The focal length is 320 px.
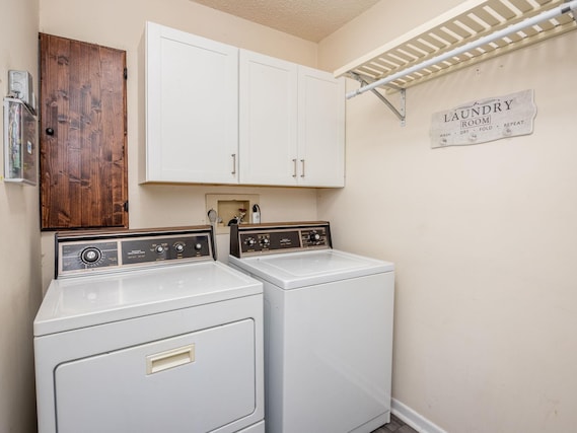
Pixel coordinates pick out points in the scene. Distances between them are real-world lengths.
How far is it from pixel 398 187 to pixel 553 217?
805 mm

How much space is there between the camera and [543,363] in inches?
51.4

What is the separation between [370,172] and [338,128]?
1.39 ft

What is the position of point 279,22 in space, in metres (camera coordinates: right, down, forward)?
(-0.06, -1.39, 2.27)

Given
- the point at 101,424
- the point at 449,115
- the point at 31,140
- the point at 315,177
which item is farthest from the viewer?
the point at 315,177

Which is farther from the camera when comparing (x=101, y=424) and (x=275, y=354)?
(x=275, y=354)

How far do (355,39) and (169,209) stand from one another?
1722 mm

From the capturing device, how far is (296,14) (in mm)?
2164

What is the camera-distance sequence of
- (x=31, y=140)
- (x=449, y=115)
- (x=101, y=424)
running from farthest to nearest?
(x=449, y=115)
(x=31, y=140)
(x=101, y=424)

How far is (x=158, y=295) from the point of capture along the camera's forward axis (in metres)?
1.26

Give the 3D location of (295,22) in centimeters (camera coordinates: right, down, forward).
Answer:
(5, -139, 227)

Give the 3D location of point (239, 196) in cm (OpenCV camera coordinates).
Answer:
(-35, -15, 229)

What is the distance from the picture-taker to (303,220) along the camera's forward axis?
259 cm

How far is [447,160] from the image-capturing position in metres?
1.64

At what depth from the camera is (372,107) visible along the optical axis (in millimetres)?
2067

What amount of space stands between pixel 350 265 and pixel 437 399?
2.87 ft

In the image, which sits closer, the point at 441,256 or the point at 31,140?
the point at 31,140

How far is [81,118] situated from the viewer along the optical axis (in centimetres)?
176

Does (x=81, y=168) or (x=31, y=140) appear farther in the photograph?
(x=81, y=168)

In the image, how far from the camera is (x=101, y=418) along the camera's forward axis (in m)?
1.10

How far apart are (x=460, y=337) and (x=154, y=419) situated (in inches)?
57.3

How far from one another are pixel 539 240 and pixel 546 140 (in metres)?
0.42

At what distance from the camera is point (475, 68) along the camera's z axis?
1.51 meters
